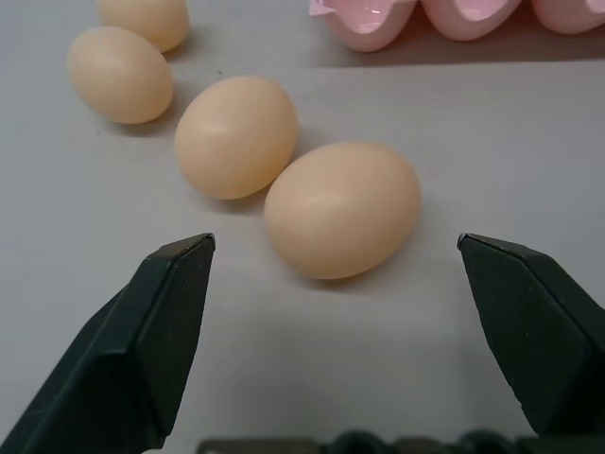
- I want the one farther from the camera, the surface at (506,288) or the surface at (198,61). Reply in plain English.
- The surface at (198,61), it's more distant.
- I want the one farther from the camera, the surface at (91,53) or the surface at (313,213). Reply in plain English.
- The surface at (91,53), it's more distant.
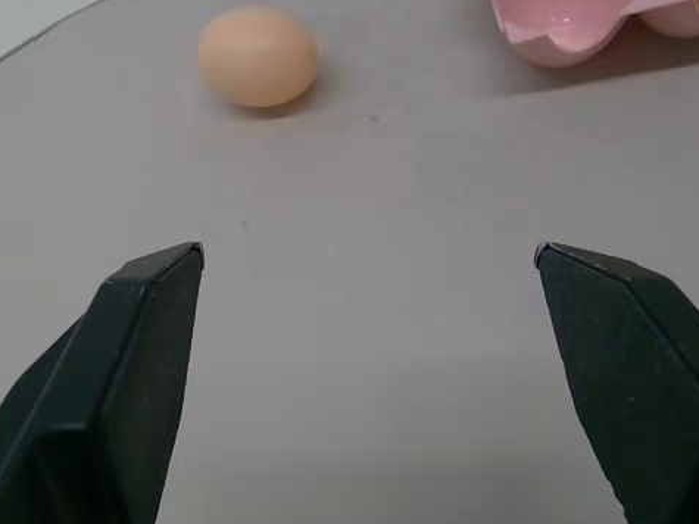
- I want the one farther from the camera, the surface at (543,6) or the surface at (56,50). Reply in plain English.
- The surface at (56,50), it's more distant.
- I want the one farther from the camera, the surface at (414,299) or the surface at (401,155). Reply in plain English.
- The surface at (401,155), it's more distant.
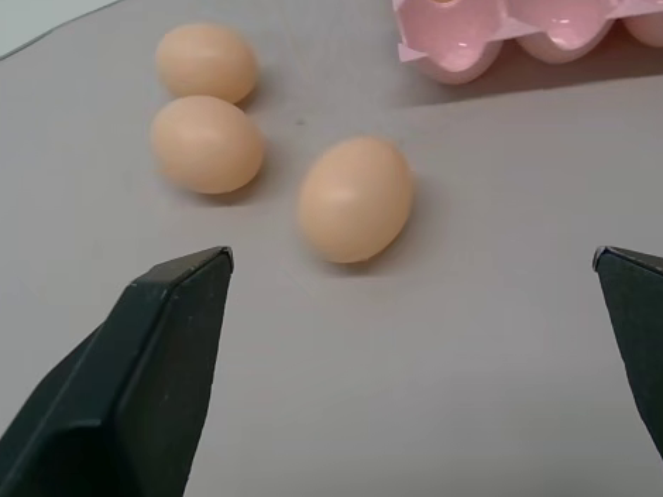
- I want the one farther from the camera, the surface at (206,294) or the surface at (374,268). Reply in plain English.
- The surface at (374,268), it's more distant.
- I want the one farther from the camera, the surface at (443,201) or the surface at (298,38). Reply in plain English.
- The surface at (298,38), it's more distant.
